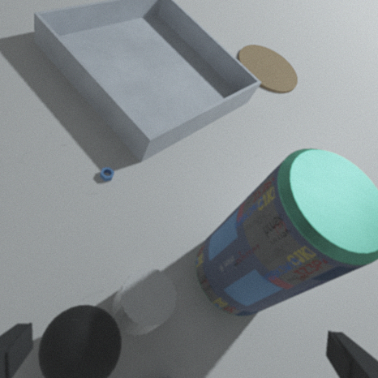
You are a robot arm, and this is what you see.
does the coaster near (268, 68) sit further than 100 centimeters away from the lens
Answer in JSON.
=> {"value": false}
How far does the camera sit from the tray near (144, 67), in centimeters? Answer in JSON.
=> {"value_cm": 34.7}
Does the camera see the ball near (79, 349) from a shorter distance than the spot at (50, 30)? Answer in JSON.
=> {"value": true}
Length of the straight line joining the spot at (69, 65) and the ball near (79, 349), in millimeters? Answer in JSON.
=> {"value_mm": 231}
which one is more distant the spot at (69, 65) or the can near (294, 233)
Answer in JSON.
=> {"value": "spot at (69, 65)"}
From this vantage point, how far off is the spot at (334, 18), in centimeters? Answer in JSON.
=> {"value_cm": 59.0}
